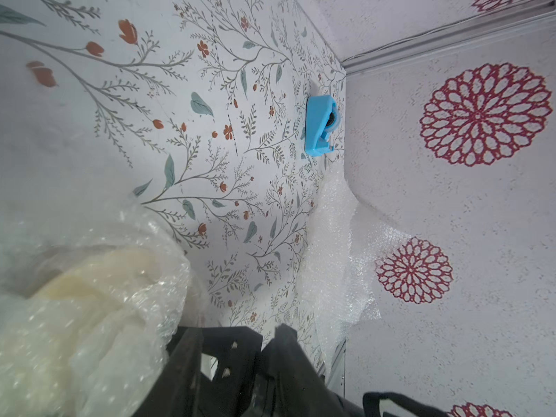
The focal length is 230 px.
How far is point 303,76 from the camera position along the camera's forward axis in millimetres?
386

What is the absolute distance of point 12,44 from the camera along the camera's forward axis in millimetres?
109

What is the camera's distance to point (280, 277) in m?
0.354

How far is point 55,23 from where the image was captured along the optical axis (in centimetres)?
12.4

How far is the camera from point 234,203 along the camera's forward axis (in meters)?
0.262

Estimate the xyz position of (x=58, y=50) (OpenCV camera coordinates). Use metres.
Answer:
(-0.134, -0.091, 0.126)

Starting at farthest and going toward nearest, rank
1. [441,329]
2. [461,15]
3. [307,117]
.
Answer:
[441,329]
[461,15]
[307,117]

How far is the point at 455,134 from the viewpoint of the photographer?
0.607 metres

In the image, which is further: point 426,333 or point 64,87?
point 426,333

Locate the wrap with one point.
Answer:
(89, 295)

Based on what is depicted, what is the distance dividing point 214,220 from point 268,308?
0.530 feet

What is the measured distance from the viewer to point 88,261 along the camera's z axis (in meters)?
0.142

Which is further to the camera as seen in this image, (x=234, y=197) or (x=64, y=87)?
(x=234, y=197)

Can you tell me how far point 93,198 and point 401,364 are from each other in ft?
2.778

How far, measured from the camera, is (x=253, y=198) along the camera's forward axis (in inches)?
11.44

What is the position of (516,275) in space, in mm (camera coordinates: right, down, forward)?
(502, 132, 566)

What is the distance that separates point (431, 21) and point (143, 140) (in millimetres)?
638

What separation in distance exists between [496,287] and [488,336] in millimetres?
110
